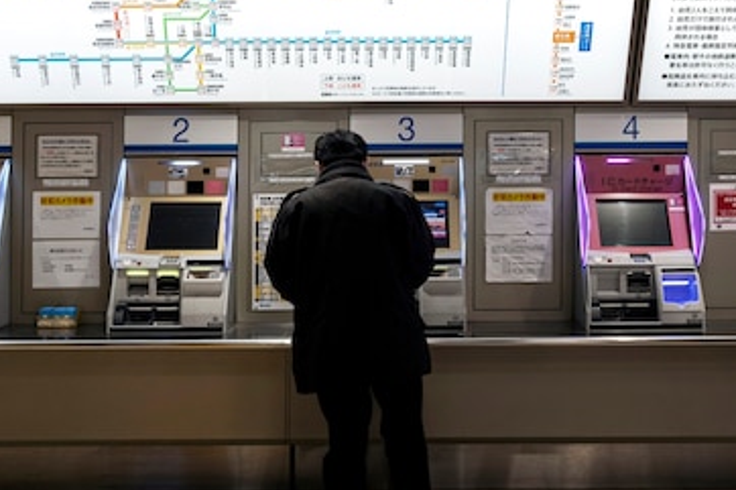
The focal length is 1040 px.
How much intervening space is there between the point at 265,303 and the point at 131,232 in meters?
0.68

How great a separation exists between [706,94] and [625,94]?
0.37 meters

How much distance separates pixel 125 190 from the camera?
15.5ft

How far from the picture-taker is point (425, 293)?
176 inches

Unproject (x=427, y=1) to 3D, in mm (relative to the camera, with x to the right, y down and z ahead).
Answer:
(270, -1098, 4643)

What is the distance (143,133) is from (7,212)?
0.73 m

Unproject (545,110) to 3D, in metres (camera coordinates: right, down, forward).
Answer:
(0.83, -0.63, 4.87)

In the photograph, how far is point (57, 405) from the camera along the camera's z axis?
4.39m

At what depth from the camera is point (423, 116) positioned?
4.81 meters

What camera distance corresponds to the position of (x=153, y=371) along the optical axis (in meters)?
4.39

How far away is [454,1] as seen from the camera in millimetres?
4644

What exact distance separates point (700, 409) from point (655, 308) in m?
0.46

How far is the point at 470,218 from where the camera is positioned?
4900 mm

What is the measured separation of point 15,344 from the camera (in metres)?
4.35

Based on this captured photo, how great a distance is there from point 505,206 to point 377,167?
0.63m

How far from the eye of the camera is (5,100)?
4744 millimetres

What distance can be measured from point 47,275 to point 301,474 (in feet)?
4.93

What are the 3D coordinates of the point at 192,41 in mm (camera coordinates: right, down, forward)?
(-802, -926, 4700)
